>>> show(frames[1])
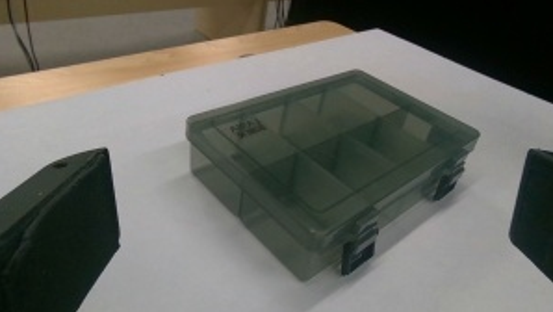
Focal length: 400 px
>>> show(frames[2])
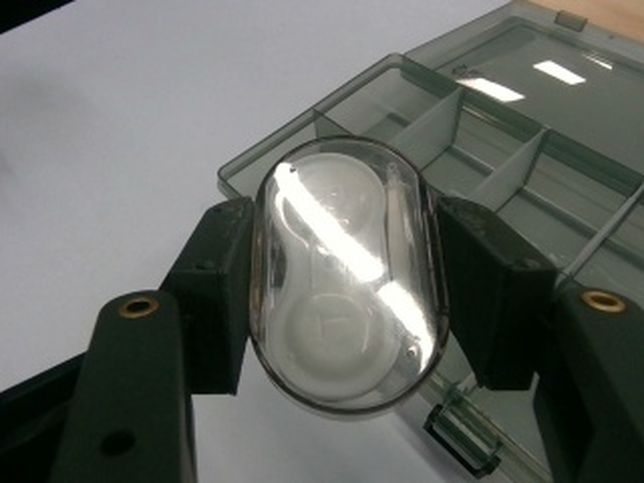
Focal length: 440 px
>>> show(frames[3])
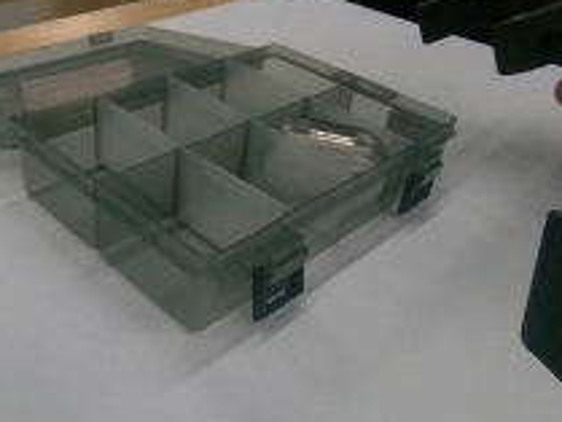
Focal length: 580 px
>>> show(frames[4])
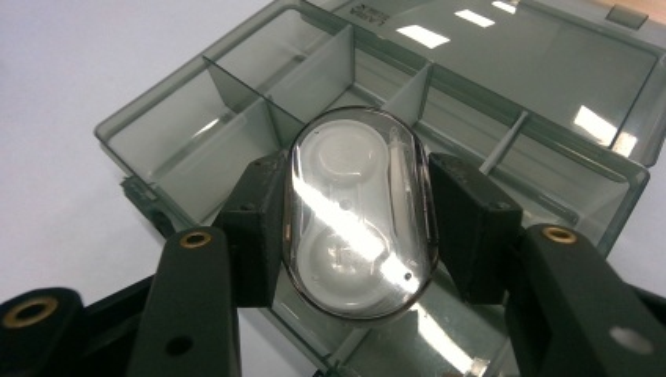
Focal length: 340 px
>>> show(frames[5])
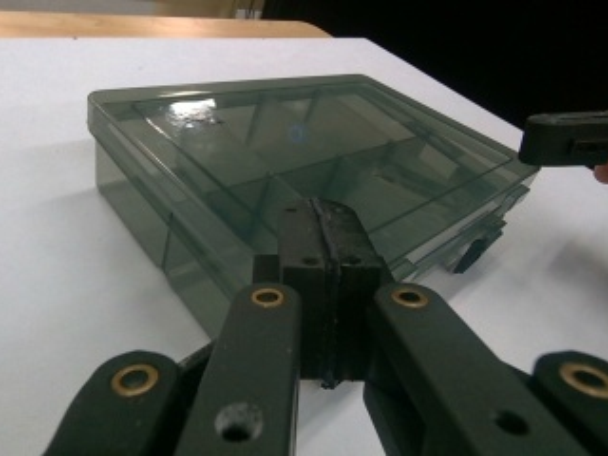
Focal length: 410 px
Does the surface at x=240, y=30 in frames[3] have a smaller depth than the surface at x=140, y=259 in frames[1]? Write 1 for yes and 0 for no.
0

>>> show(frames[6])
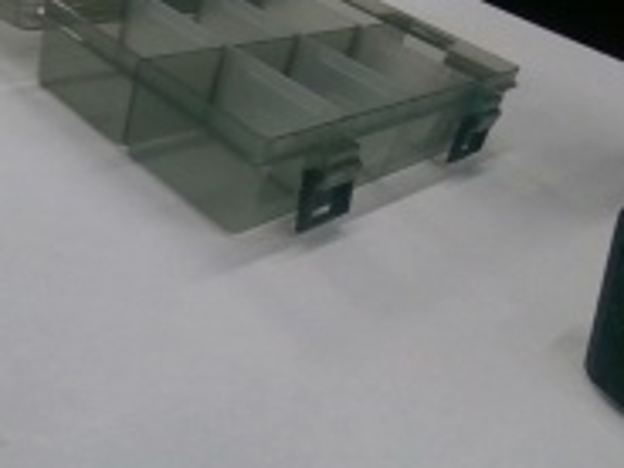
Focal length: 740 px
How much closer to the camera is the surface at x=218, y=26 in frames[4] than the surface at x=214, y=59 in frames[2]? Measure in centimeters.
8.9

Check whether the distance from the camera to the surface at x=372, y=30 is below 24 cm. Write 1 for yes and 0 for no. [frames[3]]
0

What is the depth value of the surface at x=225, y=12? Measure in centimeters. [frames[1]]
201.7

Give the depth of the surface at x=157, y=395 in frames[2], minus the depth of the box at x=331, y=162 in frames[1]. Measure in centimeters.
-21.6

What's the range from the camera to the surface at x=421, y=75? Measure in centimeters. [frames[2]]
24.2

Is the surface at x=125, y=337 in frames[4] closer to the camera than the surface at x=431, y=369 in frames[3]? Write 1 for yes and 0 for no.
1

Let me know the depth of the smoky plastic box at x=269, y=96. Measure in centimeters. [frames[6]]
28.9

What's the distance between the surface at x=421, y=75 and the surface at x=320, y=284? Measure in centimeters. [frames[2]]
18.9

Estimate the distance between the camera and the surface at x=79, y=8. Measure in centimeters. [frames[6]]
29.8

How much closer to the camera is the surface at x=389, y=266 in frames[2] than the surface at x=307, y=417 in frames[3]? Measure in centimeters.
11.3

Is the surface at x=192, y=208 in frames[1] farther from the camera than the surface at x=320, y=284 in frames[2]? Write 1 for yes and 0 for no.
1

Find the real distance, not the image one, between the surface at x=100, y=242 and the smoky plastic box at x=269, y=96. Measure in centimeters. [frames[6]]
9.5

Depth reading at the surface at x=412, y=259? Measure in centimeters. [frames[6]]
28.8

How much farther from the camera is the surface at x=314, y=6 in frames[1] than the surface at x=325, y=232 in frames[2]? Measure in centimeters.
137.5

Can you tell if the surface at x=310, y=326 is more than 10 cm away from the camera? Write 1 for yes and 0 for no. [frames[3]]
1

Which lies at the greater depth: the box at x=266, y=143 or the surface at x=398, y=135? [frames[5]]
surface at x=398, y=135

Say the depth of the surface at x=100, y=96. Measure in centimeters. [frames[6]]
28.2

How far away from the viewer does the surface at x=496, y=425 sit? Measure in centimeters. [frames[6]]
23.0

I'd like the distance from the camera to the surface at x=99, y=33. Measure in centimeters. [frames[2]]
38.5

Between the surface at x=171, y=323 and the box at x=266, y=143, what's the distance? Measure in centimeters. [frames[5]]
9.1

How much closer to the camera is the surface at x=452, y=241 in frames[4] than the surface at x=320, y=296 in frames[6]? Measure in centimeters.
16.2

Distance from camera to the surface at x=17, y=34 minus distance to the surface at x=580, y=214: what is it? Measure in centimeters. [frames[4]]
10.6

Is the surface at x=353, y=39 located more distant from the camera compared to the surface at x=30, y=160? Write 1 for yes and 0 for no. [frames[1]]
1

